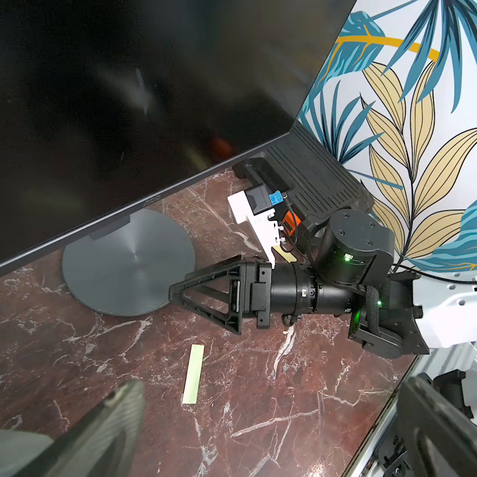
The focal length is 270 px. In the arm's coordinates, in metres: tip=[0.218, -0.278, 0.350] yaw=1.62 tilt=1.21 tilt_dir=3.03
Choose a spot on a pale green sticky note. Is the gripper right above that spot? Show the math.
Pale green sticky note: pixel (198, 348)
Where the gripper would land: (167, 454)
Offset right in the image ≈ 0.017 m
Offset up in the image ≈ 0.123 m
Image right, in the arm's axes = (cos(yaw), sin(yaw)) = (cos(1.62), sin(1.62)) = (-0.049, 0.999)
Image up, in the arm's axes = (-sin(yaw), cos(yaw)) = (-0.999, -0.049)
Move = offset right × image right + offset up × image up = 0.017 × (-0.049, 0.999) + 0.123 × (-0.999, -0.049) = (-0.124, 0.011) m
New position = tip + move = (0.218, -0.278) + (-0.124, 0.011) = (0.094, -0.267) m
Distance to move = √((-0.124)² + 0.011²) = 0.124 m
Lined up (within 0.02 m)? 0.124 ≥ 0.02, so no
